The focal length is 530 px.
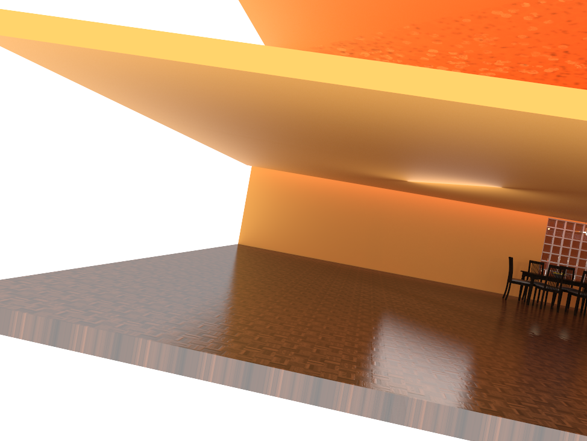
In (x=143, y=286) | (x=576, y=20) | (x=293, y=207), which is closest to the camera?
(x=143, y=286)

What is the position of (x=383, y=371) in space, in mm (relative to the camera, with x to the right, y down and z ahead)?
(595, 995, 3525)

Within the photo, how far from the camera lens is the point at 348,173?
896 cm

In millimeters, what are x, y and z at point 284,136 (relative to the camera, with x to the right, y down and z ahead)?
(-101, -912, 5776)

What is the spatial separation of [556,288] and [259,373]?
25.8ft

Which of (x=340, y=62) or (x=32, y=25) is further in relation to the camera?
(x=32, y=25)

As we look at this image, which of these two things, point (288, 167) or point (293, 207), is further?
point (293, 207)

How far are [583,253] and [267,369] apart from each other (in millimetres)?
9758

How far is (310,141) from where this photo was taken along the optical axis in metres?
5.83

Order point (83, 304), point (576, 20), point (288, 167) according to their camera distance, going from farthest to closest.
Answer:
point (288, 167) > point (576, 20) > point (83, 304)

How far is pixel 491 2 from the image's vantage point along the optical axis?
23.7 ft

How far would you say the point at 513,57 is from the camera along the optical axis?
360 inches

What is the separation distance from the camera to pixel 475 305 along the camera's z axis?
8157 mm

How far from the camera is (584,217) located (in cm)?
929

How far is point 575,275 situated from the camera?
9.81 m

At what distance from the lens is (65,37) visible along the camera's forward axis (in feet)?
11.1

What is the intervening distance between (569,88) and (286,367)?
7.47ft

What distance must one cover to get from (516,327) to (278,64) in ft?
16.4

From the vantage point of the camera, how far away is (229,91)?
12.8 feet

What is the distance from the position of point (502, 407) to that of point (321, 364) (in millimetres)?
1117

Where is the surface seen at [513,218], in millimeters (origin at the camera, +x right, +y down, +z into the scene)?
(4546, -50, 11013)

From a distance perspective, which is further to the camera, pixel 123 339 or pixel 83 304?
pixel 83 304

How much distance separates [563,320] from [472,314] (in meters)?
2.17
